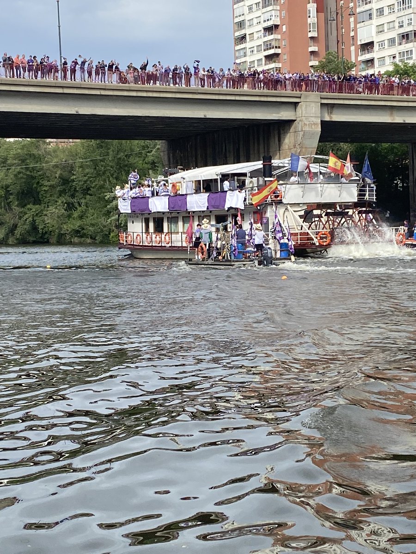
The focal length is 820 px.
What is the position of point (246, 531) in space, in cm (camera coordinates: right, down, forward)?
(28, 184, 594)

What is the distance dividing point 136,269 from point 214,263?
14.8ft

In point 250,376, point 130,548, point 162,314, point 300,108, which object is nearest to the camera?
point 130,548

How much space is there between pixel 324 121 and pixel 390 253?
51.0 feet

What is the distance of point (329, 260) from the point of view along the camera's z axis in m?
38.9

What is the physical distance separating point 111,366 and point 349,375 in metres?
3.77

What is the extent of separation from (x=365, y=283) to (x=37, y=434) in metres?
19.1

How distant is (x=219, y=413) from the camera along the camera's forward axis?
31.0ft

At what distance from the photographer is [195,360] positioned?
13031 mm

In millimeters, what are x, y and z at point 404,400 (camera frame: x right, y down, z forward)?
(2301, 1455, 9648)

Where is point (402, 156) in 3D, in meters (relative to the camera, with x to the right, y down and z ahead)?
(18.63, -11.56, 78.69)

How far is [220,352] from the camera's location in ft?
45.1

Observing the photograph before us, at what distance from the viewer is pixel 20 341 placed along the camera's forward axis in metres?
15.7

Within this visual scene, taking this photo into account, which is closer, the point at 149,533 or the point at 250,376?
the point at 149,533

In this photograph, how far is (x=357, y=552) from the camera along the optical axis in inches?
213

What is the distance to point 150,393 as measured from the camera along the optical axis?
10633 millimetres

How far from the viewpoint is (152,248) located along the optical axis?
162ft

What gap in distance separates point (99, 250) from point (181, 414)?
60.9 m

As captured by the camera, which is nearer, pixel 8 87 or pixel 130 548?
pixel 130 548

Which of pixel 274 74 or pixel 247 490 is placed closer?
pixel 247 490

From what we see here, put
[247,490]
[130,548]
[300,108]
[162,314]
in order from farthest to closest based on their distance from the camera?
[300,108] → [162,314] → [247,490] → [130,548]

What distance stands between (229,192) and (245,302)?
20.4m

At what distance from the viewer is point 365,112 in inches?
2173
